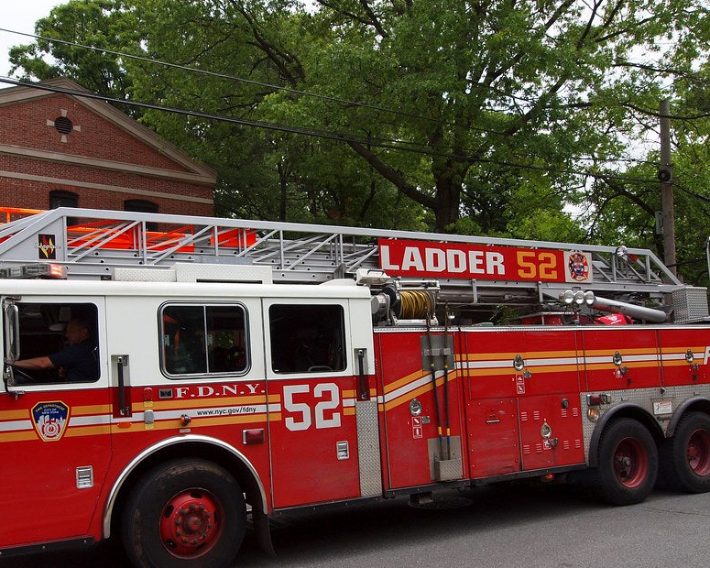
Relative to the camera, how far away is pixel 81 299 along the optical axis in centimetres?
559

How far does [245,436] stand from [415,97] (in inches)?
441

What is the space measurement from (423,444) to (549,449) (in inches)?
67.7

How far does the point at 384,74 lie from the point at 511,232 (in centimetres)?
1018

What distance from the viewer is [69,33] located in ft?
93.6

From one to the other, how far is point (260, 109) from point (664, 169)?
31.0 ft

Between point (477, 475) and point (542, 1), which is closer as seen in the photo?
point (477, 475)

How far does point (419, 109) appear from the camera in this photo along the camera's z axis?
1561cm

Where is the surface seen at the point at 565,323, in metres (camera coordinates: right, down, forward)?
(2.62, 0.50, 8.89)

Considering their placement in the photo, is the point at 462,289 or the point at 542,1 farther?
the point at 542,1

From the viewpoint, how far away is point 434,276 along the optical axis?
319 inches

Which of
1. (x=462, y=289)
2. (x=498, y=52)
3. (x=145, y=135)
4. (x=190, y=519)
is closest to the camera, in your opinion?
(x=190, y=519)

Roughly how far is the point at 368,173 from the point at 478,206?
18.7 metres

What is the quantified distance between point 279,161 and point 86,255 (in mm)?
16061

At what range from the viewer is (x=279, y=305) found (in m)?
6.41

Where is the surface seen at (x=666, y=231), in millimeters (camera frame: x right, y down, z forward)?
(7061, -1189, 16306)

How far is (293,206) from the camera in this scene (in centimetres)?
2663

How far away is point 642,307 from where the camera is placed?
391 inches

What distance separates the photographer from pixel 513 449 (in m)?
7.48

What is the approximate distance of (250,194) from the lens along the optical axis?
25556 millimetres

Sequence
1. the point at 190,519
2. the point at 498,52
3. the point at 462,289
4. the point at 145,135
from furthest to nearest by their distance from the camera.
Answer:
1. the point at 145,135
2. the point at 498,52
3. the point at 462,289
4. the point at 190,519

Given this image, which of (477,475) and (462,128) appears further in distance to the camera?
(462,128)

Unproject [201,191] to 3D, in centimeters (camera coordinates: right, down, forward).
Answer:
(-497, -299, 2315)
